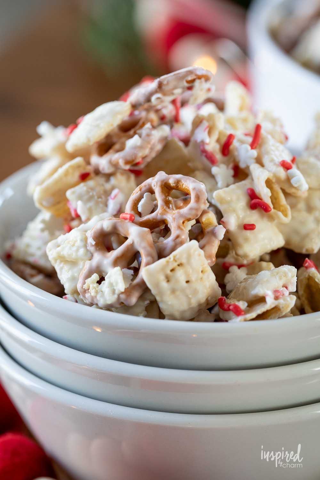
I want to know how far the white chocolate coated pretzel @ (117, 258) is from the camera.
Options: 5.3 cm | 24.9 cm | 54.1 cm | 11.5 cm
24.9 cm
